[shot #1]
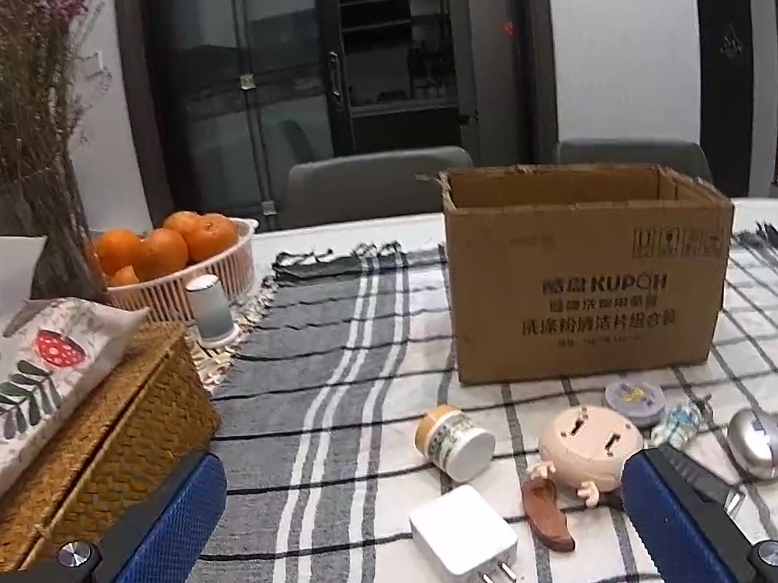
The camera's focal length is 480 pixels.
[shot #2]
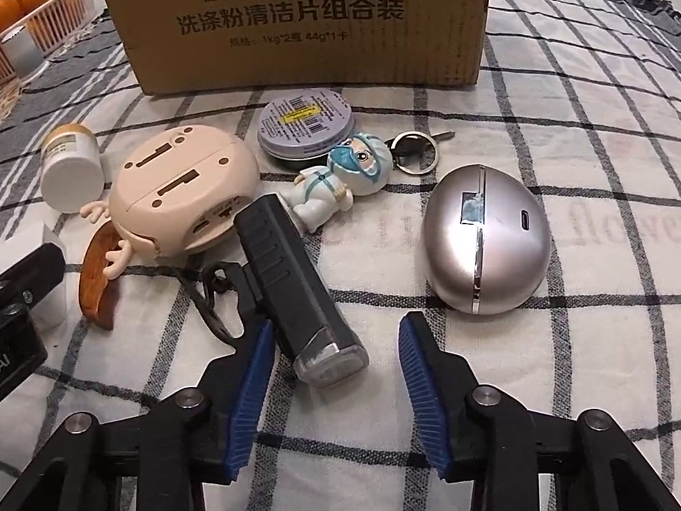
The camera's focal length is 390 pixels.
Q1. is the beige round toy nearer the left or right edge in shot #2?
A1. left

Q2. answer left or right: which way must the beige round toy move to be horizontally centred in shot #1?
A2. left

